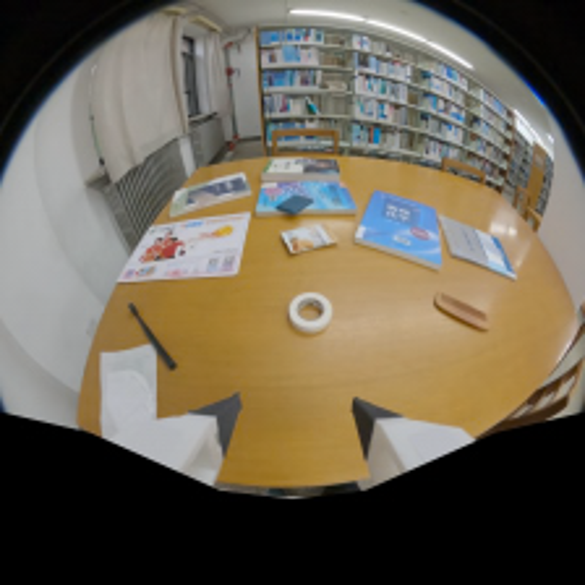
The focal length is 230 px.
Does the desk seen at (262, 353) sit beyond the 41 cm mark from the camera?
No.
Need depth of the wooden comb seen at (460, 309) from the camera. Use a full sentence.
The wooden comb seen at (460, 309) has a depth from the camera of 35.3 cm.
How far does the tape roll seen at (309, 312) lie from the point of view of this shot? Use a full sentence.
The tape roll seen at (309, 312) sits 37.1 cm from the camera.
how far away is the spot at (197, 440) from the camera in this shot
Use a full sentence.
The spot at (197, 440) appears at a camera distance of 6.9 cm.
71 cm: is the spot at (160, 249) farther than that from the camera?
No.
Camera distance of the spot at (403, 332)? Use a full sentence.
The spot at (403, 332) sits 33.6 cm from the camera.
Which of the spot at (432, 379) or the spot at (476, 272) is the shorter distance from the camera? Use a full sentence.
Looking at the spot at (432, 379) and the spot at (476, 272), the camera sits closer to the spot at (432, 379).
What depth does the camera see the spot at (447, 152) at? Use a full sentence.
The picture puts the spot at (447, 152) at a depth of 189.5 cm.
